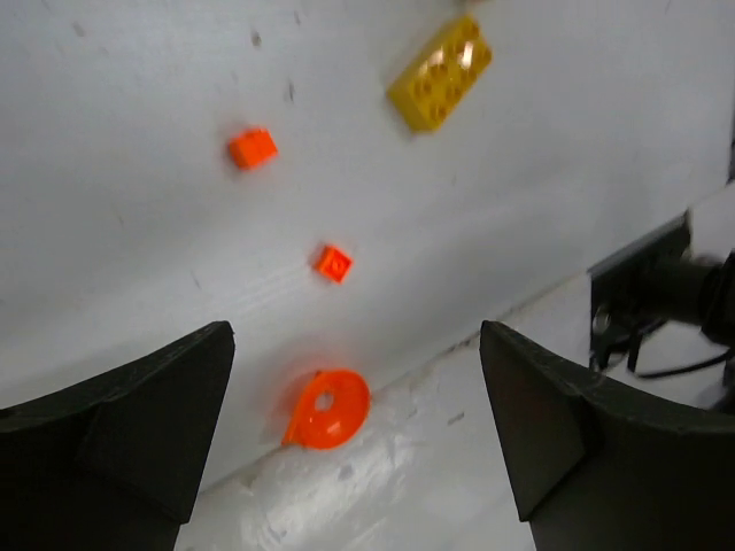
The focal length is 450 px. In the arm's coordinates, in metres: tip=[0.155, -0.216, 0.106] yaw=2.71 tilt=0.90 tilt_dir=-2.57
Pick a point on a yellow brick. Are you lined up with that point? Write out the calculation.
Yellow brick: at (440, 77)
Where the gripper would land if lowered straight down: (252, 288)
Offset right in the picture ≈ 0.102 m
Offset up in the picture ≈ 0.110 m
Picture right, in the arm's axes = (cos(yaw), sin(yaw)) = (cos(2.71), sin(2.71)) = (-0.908, 0.418)
Picture up, in the arm's axes = (-sin(yaw), cos(yaw)) = (-0.418, -0.908)
Move = offset right × picture right + offset up × picture up = 0.102 × (-0.908, 0.418) + 0.110 × (-0.418, -0.908) = (-0.139, -0.057) m
Goal = tip + move = (0.155, -0.216) + (-0.139, -0.057) = (0.016, -0.273) m
Distance to move = √((-0.139)² + (-0.057)²) = 0.150 m
Lined up (within 0.02 m)? 0.150 ≥ 0.02, so no
